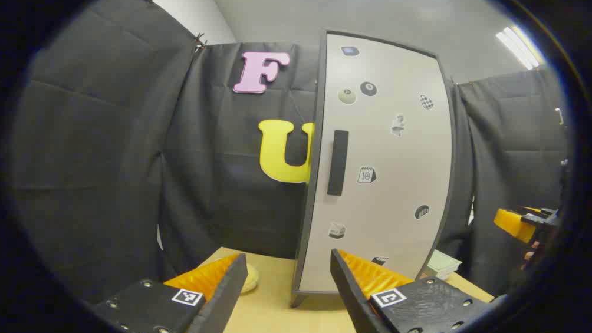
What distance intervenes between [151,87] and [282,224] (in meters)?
1.133

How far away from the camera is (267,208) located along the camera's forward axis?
89.6cm

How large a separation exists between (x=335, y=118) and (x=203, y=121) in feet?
2.537

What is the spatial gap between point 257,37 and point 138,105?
2308 millimetres

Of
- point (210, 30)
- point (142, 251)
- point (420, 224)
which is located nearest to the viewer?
point (420, 224)

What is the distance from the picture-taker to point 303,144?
907mm

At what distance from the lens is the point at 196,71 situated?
910 millimetres

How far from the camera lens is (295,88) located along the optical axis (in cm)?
93.2

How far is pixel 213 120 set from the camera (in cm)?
90.5

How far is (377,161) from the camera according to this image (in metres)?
0.420

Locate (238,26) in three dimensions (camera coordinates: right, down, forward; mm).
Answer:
(-806, -2294, 1914)

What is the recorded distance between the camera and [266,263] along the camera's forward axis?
79.6 cm

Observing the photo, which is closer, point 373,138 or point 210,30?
point 373,138

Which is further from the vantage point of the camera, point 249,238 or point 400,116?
point 249,238

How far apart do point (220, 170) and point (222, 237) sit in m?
0.419

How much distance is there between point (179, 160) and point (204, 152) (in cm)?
16.5

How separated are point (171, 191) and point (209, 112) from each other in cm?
54.5

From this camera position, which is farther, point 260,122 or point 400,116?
point 260,122

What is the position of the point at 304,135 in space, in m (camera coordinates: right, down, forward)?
(0.043, -0.170, 0.911)

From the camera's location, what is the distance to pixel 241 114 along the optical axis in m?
0.915

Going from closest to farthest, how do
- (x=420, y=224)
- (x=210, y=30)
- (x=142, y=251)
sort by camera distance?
1. (x=420, y=224)
2. (x=142, y=251)
3. (x=210, y=30)

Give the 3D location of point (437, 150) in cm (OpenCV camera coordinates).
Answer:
(38.7, -4.6, 40.7)

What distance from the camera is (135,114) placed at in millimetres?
687
